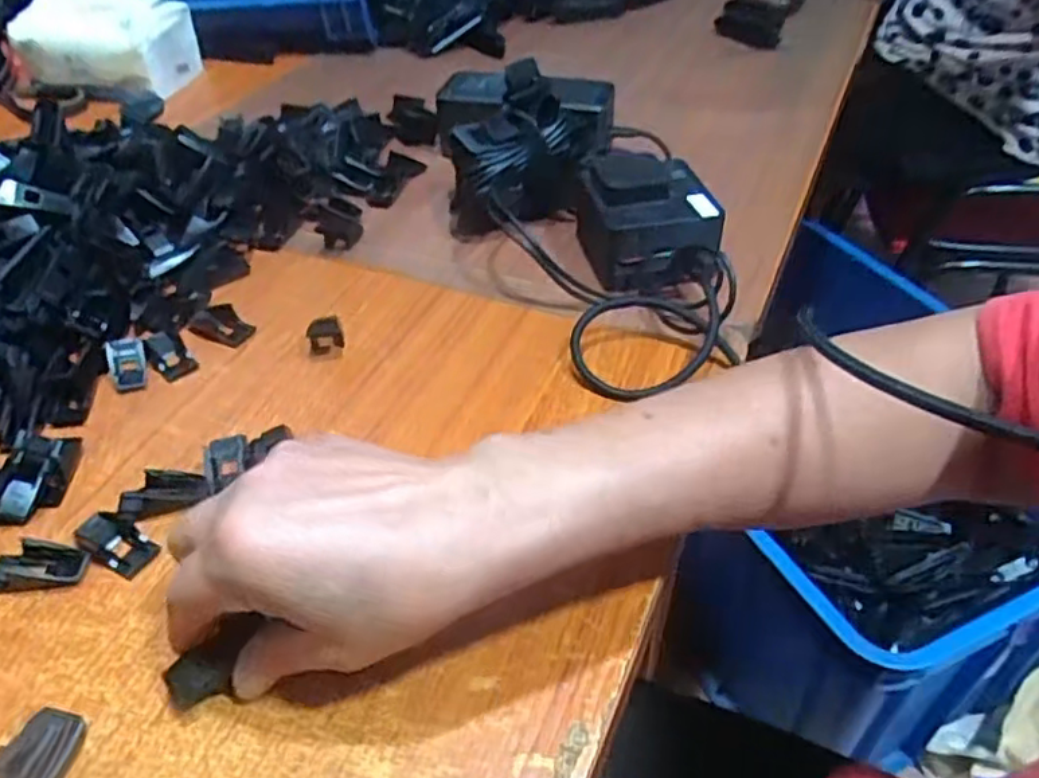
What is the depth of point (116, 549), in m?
0.357
